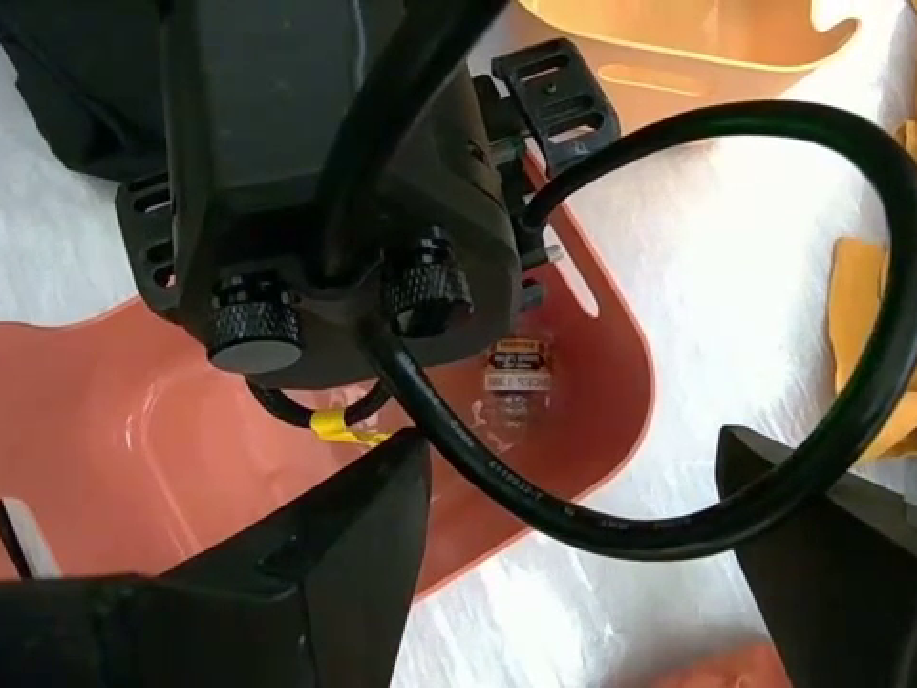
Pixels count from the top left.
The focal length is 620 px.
Prompt: How far is it from the fingertips to the jar at (x=520, y=373)?
Response: 25.0 cm.

